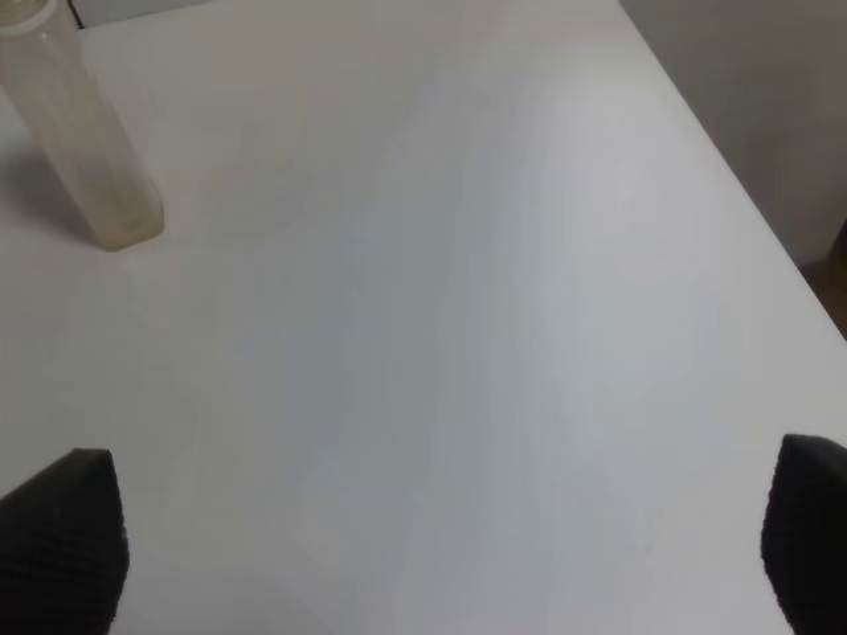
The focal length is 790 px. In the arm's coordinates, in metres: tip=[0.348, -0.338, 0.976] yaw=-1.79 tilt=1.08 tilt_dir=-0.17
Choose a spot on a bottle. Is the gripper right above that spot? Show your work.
Bottle: at (81, 146)
Going straight down, the gripper lands: below the picture
Error right in the picture ~ -0.200 m
Error up in the picture ~ 0.297 m
Picture right, in the arm's axes = (cos(yaw), sin(yaw)) = (cos(-1.79), sin(-1.79)) = (-0.217, -0.976)
Picture up, in the arm's axes = (-sin(yaw), cos(yaw)) = (0.976, -0.217)
Move = error right * picture right + error up * picture up = -0.200 * (-0.217, -0.976) + 0.297 * (0.976, -0.217) = (0.333, 0.131) m
New position = tip + move = (0.348, -0.338) + (0.333, 0.131) = (0.681, -0.207) m
Distance to move = sqrt(0.333**2 + 0.131**2) = 0.358 m
Lined up (within 0.02 m)? 0.358 >= 0.02, so no
